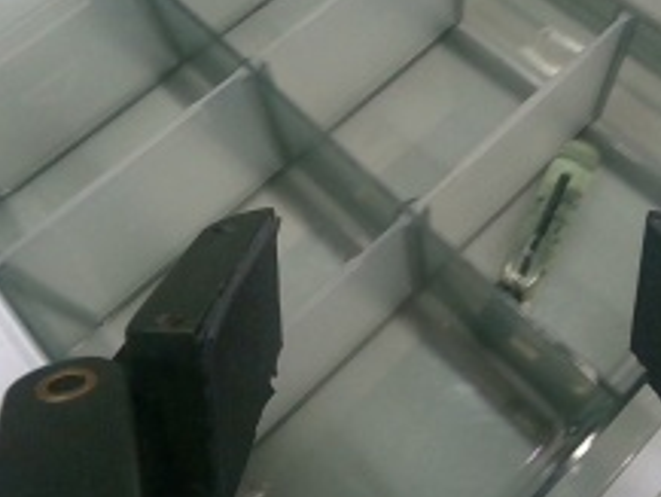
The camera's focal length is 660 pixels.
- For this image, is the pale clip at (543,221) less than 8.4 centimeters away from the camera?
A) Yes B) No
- B)
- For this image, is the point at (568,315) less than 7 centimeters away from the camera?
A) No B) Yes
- A)
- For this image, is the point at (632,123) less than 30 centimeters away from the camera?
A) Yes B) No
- A)
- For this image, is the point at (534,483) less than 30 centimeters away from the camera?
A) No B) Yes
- B)
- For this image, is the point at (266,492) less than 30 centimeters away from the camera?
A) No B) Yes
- B)
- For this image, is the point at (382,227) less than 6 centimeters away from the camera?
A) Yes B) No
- B)
